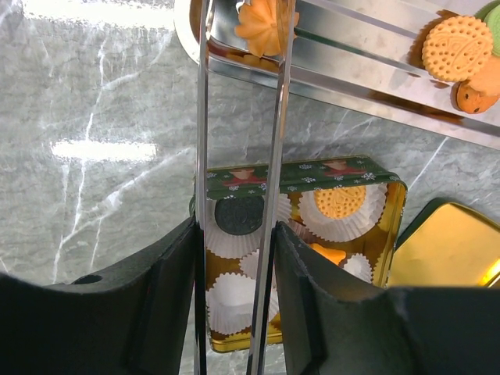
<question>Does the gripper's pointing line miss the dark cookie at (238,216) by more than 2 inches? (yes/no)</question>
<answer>Yes.</answer>
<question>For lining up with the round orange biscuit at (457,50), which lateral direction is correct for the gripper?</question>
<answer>right</answer>
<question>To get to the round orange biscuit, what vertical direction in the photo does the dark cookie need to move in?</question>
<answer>up</answer>
